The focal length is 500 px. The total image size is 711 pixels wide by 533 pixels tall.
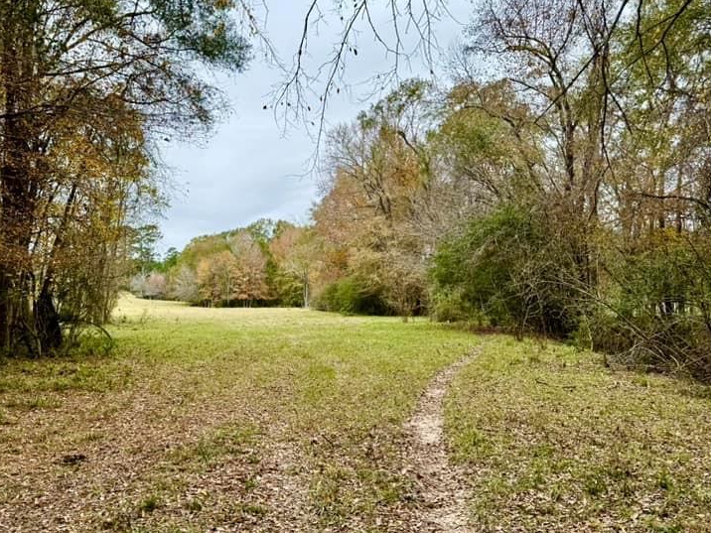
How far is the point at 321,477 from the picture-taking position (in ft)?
13.9

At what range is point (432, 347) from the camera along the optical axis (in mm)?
13194

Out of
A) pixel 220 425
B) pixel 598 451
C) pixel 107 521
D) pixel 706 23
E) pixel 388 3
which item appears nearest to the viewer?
pixel 388 3

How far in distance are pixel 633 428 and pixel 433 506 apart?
300 centimetres

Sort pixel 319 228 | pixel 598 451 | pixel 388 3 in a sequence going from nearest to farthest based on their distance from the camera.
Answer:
pixel 388 3 → pixel 598 451 → pixel 319 228

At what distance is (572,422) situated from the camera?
5.86m

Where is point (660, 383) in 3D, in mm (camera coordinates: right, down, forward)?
(4872, 1897, 8495)

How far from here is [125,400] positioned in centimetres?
699

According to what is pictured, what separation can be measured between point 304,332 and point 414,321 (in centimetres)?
689

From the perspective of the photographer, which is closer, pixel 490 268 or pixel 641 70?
pixel 641 70

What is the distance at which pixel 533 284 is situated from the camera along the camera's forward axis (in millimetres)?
12840

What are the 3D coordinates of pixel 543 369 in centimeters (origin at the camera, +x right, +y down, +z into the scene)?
(353, 197, 981)

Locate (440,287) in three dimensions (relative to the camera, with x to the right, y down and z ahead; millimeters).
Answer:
(2965, 760, 18139)

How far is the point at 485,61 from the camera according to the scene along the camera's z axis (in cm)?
1379

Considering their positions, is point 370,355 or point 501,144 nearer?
point 370,355

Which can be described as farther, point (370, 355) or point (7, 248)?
point (370, 355)

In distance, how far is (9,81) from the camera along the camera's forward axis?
6247 millimetres

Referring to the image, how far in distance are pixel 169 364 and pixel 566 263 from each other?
10.0 metres

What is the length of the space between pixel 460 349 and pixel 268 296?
3589 cm

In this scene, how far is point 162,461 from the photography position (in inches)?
179

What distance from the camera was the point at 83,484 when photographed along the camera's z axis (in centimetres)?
395

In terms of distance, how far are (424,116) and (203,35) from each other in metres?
11.2

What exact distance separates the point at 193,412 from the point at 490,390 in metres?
4.43
